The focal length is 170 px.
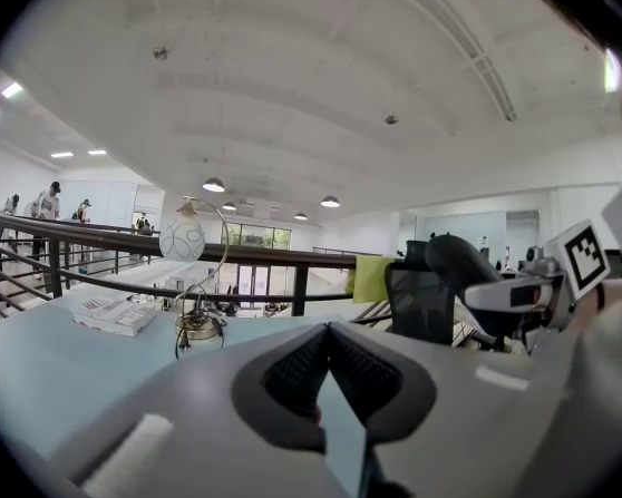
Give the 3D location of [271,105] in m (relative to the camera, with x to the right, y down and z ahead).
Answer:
(-0.796, -2.713, 2.561)

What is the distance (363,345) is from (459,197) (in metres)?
3.649

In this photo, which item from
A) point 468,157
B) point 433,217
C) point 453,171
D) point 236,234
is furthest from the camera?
point 236,234

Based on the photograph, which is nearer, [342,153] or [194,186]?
[342,153]

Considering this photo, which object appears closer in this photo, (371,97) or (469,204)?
(371,97)

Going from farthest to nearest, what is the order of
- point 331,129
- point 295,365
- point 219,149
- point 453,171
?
1. point 219,149
2. point 331,129
3. point 453,171
4. point 295,365

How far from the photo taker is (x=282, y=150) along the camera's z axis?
3.884m

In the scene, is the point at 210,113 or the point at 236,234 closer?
the point at 210,113

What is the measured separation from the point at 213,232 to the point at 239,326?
6.334 m

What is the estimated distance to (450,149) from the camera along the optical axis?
2400 millimetres

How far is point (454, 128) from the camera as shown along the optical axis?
2147 millimetres

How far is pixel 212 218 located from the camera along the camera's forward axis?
5.816 metres

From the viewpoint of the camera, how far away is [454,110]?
176.5 centimetres

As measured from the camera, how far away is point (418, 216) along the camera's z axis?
471.9 cm

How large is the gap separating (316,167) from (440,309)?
4.661 m

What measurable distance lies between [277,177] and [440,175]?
4534 millimetres

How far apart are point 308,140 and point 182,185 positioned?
4.801 m

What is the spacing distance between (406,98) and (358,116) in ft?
3.138

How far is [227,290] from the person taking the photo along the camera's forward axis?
6450 mm

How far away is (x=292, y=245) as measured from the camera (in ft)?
22.053

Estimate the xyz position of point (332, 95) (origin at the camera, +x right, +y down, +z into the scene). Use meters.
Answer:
(0.331, -2.649, 2.248)

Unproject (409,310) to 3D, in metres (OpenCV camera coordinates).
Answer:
(0.531, 0.340, 0.802)

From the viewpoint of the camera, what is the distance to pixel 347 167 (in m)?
4.432
